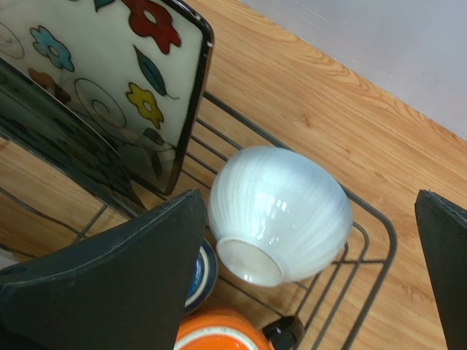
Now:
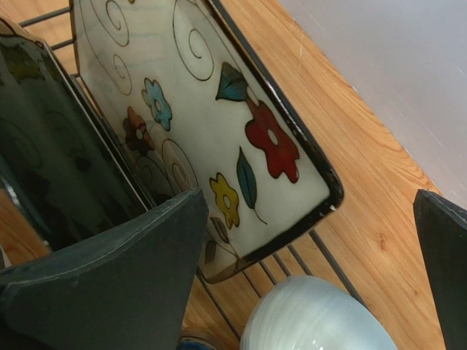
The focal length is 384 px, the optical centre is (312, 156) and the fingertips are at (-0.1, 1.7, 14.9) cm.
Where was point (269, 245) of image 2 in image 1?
[188, 115]
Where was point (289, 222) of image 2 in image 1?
[191, 81]
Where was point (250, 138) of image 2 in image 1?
[136, 30]
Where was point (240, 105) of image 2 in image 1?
[116, 3]
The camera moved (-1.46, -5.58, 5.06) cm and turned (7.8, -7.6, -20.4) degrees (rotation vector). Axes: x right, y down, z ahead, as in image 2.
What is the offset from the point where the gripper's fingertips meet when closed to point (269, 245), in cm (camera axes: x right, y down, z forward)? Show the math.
Match in image 1: (188, 115)
Lens distortion: small
Without the rotation = (188, 115) rotated by (-7.8, 7.6, 20.4) degrees = (254, 137)
Disparity in y = 137 - 245 = -108 px
Pixels from centre = 137 - 156 = -19 px
Depth = (focal length * move down - pixels from centre * move ahead) / disparity = (384 * (-5.58) - (-19) * 5.06) / (-108) = (-2142.72 - (-96.14)) / (-108) = -2046.58 / (-108) = 18.9 cm
Right of the camera = (x - centre x) * depth / focal length = (269 - 312) * 18.9 / 384 = -2.1 cm
Down from the camera = (y - centre y) * depth / focal length = (245 - 156) * 18.9 / 384 = 4.4 cm
Offset = (right, down, depth) - fingertips = (-2.1, 4.4, 18.9) - (-0.1, 1.7, 14.9) = (-2.0, 2.7, 4.0) cm
Between the fingers? no
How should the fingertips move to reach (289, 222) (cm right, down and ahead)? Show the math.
Match in image 1: (191, 81)
Lens distortion: small
Without the rotation = (191, 81) rotated by (-7.8, 7.6, 20.4) degrees = (269, 108)
Disparity in y = 108 - 222 = -114 px
Pixels from centre = 108 - 156 = -48 px
Depth = (focal length * move down - pixels from centre * move ahead) / disparity = (384 * (-5.58) - (-48) * 5.06) / (-114) = (-2142.72 - (-242.88)) / (-114) = -1899.84 / (-114) = 16.7 cm
Right of the camera = (x - centre x) * depth / focal length = (289 - 312) * 16.7 / 384 = -1.0 cm
Down from the camera = (y - centre y) * depth / focal length = (222 - 156) * 16.7 / 384 = 2.9 cm
Offset = (right, down, depth) - fingertips = (-1.0, 2.9, 16.7) - (-0.1, 1.7, 14.9) = (-0.9, 1.2, 1.8) cm
Between the fingers? no
